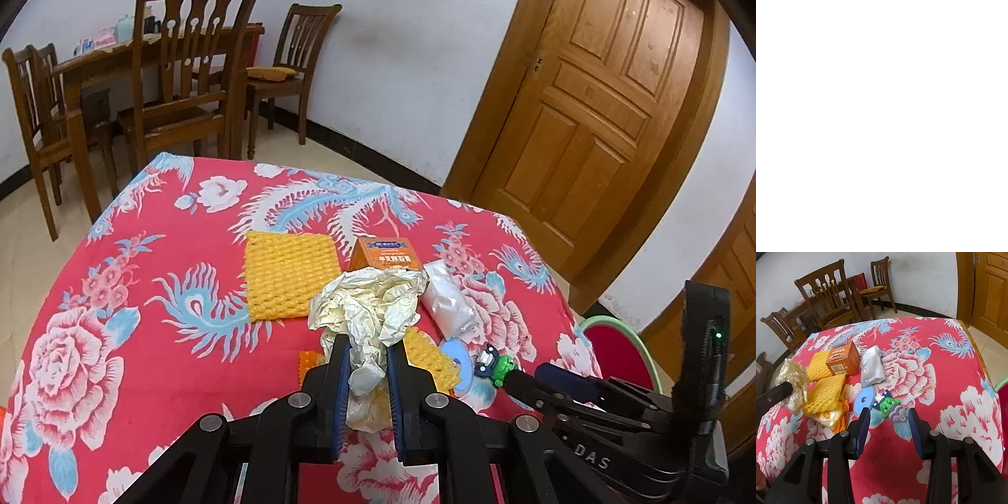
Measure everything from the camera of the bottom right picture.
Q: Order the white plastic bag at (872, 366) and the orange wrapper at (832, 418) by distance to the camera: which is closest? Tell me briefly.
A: Should be the orange wrapper.
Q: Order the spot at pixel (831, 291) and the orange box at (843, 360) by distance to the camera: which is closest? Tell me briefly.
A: Should be the orange box at (843, 360).
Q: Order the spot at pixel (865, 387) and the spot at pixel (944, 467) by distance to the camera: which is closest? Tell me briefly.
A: Should be the spot at pixel (944, 467).
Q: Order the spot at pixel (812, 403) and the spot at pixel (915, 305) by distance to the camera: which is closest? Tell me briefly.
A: Should be the spot at pixel (812, 403).
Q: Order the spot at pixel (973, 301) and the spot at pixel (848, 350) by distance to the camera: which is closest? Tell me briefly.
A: Should be the spot at pixel (848, 350).
